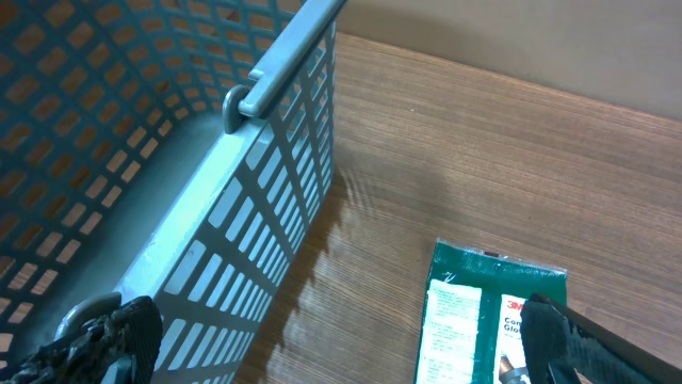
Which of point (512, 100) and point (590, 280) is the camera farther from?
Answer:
point (512, 100)
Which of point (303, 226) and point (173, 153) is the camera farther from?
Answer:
point (173, 153)
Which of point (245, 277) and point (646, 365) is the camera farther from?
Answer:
point (245, 277)
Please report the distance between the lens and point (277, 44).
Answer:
approximately 16.8 centimeters
